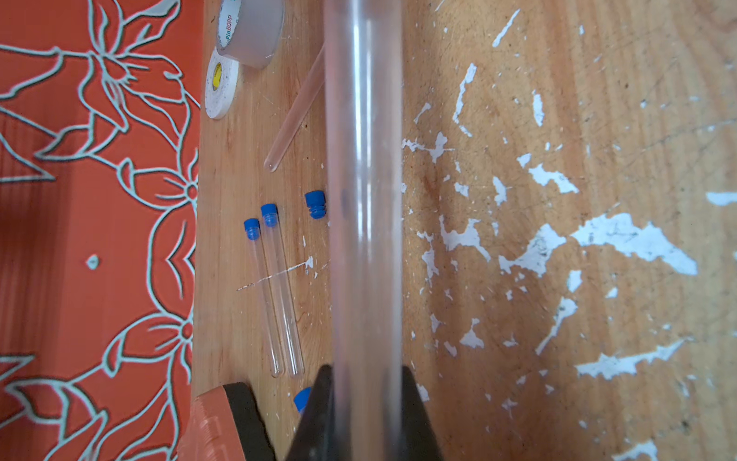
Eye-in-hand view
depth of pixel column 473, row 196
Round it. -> about 17 cm
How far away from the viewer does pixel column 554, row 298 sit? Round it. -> about 14 cm
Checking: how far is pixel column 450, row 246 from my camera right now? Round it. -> about 18 cm
